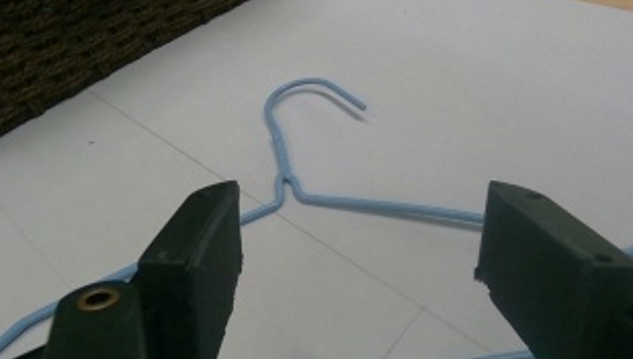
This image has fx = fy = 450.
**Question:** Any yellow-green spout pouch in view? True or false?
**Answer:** false

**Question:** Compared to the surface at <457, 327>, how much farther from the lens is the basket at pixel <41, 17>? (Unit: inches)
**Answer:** 4.4 inches.

